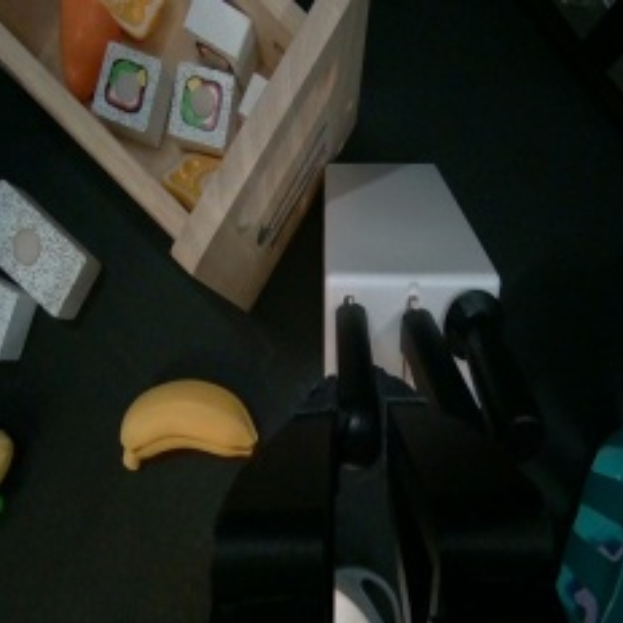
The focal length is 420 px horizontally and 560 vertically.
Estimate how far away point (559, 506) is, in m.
0.277
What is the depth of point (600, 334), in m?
0.282
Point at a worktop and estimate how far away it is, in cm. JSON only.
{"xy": [98, 377], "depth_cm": 29.1}
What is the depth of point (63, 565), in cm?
28.5
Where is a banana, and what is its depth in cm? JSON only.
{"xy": [197, 422], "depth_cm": 26.5}
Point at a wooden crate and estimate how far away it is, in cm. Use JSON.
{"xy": [240, 186], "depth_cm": 17.0}
